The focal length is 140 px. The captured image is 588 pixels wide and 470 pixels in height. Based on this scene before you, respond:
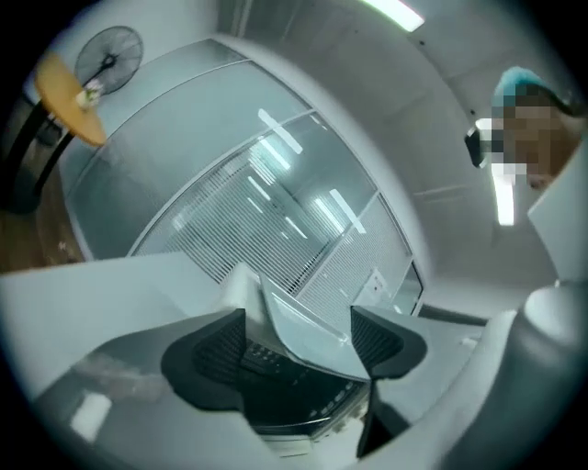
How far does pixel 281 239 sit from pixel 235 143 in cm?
77.5

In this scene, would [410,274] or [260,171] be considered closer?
[260,171]

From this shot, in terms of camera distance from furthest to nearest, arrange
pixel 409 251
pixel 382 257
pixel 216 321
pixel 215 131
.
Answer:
pixel 409 251 → pixel 382 257 → pixel 215 131 → pixel 216 321

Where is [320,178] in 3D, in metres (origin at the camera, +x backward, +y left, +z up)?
(-1.075, -0.187, 0.487)

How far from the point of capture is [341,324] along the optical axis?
110.1 centimetres

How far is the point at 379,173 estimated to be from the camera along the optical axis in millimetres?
1345

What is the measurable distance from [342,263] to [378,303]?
2.343ft

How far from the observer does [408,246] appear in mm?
1487

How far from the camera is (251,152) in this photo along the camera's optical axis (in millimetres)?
886

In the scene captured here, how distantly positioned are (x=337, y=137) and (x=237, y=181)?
1051 mm

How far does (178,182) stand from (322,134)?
1.240 meters

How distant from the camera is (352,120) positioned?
4.057ft

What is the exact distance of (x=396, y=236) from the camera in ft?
4.623

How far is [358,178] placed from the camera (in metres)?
1.227

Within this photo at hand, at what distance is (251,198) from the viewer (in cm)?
88.8

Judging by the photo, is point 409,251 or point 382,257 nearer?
point 382,257

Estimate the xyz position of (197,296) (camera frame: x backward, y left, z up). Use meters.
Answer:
(-0.493, 0.425, -0.249)

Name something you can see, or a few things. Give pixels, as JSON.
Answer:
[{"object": "baking tray", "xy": [302, 331]}]
